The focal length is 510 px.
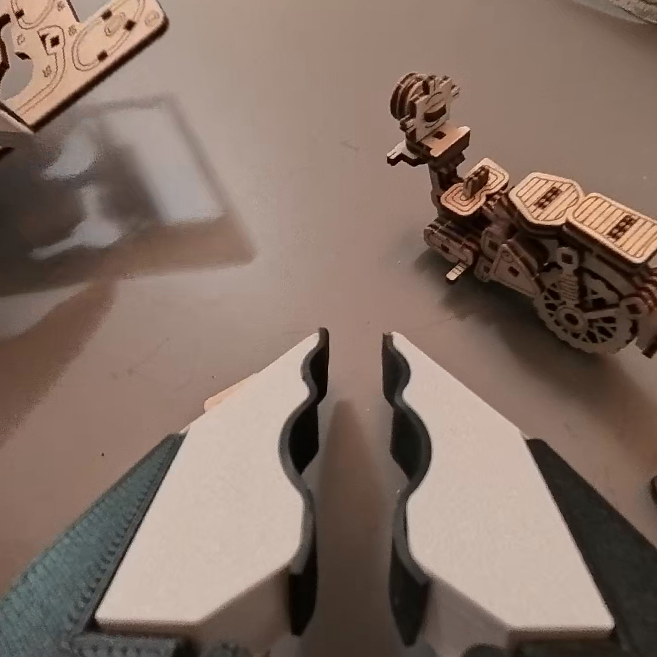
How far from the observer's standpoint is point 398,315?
17.9 centimetres

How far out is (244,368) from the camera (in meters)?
0.172

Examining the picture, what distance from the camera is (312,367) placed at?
11.8 cm

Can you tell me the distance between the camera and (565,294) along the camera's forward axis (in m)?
0.151

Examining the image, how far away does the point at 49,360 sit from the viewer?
17.6 centimetres

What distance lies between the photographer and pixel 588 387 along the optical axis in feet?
0.534

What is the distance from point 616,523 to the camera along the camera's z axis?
7.2 cm

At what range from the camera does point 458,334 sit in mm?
174
